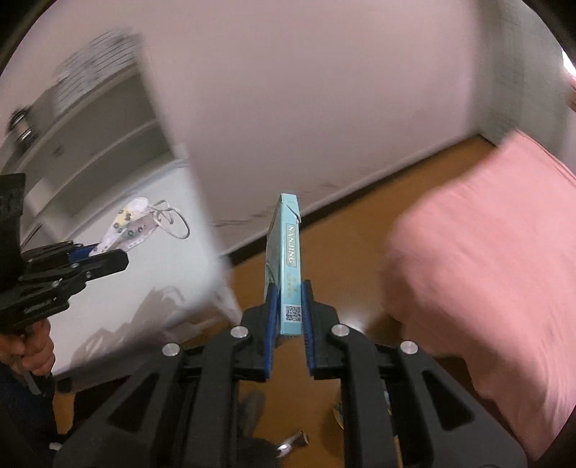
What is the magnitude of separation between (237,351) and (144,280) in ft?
0.79

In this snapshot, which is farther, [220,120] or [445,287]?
[220,120]

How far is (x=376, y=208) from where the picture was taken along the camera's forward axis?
1.14 meters

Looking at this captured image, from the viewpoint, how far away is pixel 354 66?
696 millimetres

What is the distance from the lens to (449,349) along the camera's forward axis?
376 mm

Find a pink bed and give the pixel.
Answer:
(486, 259)

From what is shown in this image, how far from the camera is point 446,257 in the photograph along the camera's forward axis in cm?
41.8

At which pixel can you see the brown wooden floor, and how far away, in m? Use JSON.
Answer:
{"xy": [346, 234], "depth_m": 1.057}

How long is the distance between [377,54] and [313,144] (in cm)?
55.5

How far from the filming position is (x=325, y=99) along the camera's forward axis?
0.76 metres

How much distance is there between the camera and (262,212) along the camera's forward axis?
966 millimetres

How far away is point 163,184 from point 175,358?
45.3 cm

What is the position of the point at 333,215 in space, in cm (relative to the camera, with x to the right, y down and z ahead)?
(23.4, -11.0, 116.3)

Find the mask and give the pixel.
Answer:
(131, 227)

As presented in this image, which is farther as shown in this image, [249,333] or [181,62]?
[181,62]

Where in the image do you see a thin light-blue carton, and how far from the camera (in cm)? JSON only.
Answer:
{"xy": [286, 259], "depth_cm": 13.2}

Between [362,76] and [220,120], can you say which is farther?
[362,76]

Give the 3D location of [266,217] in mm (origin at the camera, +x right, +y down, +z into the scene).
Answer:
(-104, -83, 992)

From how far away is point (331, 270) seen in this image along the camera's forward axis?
3.079ft

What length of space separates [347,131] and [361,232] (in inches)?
19.03

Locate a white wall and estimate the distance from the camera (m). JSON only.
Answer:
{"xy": [306, 108], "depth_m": 0.746}

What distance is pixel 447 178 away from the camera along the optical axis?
1.20 metres
